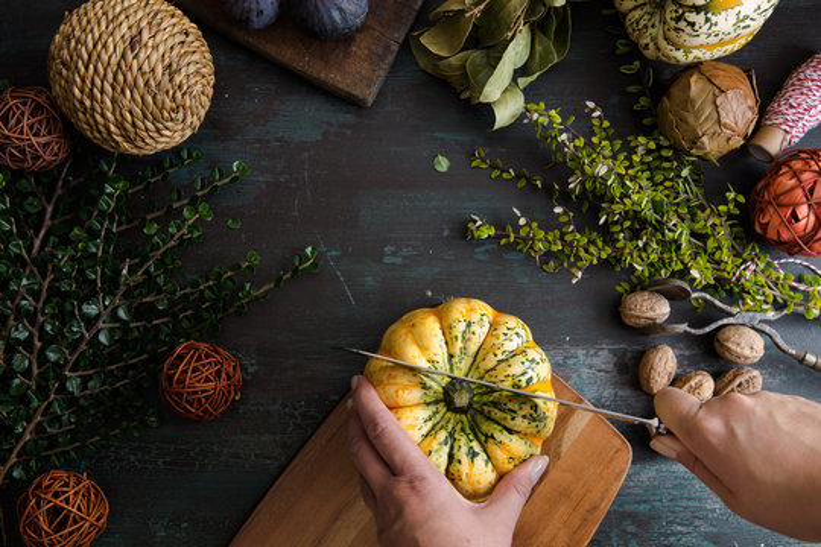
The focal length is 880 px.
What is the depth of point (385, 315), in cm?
73.2
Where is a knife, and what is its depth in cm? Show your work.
Position in the image: (616, 415)
Edge pixels: (336, 348), (665, 427)
Apparent size = sqrt((665 - 336)^2 + (427 - 348)^2) = 338 px
Real size: about 23.9 cm
Depth = focal length * real size / apparent size = 880 * 23.9 / 338 = 62.2 cm
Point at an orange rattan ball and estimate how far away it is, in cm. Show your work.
Position in the image: (199, 380)
Edge pixels: (160, 391), (239, 369)
Apparent size = sqrt((239 - 160)^2 + (391 - 369)^2) = 82 px
Real size: about 6.1 cm
Depth = focal length * real size / apparent size = 880 * 6.1 / 82 = 65.5 cm
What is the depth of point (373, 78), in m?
0.718
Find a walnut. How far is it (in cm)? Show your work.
Position in the image: (739, 344)
Edge pixels: (716, 338), (762, 351)
Apparent size = sqrt((762 - 716)^2 + (351 - 338)^2) = 48 px
Real size: about 3.9 cm
Depth = focal length * real size / apparent size = 880 * 3.9 / 48 = 71.5 cm
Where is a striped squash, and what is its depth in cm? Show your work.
Position in the image: (461, 406)
Edge pixels: (417, 310), (514, 467)
Apparent size = sqrt((514 - 417)^2 + (467 - 310)^2) = 185 px
Real size: about 13.2 cm
Depth = focal length * real size / apparent size = 880 * 13.2 / 185 = 62.8 cm
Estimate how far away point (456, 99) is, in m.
0.741
